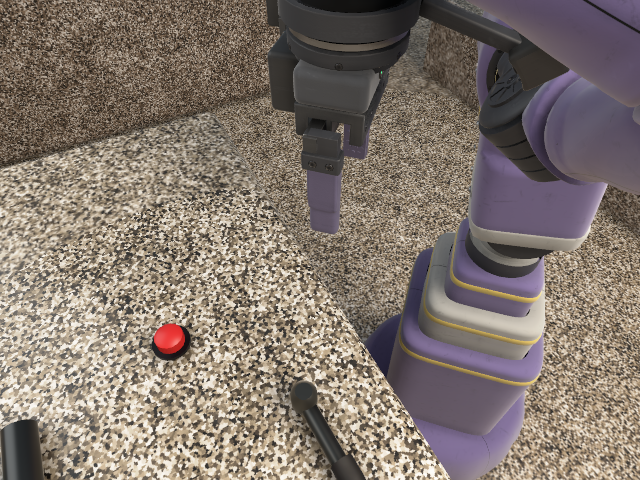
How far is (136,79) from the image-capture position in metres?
1.96

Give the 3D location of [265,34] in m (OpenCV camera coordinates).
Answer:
(-0.252, -0.951, 2.094)

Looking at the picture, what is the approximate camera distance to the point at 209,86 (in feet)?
7.02

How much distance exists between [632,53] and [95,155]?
78.0 cm

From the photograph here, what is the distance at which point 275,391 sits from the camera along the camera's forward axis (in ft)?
1.62

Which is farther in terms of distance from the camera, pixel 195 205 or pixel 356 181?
pixel 356 181

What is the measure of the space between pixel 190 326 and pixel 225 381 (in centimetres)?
8.6

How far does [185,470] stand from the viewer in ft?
1.45

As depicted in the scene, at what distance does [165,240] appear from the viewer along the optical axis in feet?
2.09

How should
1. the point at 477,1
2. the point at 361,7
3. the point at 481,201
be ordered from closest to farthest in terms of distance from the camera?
the point at 477,1 < the point at 361,7 < the point at 481,201

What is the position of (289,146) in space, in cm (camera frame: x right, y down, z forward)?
(-13.7, -41.9, 202.6)

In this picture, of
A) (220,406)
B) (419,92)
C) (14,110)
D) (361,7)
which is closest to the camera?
(361,7)

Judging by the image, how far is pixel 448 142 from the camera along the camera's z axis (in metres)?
2.05

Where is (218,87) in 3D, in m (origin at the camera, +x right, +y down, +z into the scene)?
(-0.486, -0.730, 2.164)

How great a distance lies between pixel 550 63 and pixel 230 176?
0.57 metres

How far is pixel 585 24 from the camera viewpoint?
14.8 centimetres

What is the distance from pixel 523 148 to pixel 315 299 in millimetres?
303

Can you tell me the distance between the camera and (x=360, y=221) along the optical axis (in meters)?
1.73

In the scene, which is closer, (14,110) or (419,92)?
(14,110)

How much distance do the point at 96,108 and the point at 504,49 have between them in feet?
6.86

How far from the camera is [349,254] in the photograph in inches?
63.86

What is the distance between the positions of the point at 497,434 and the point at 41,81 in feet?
6.54
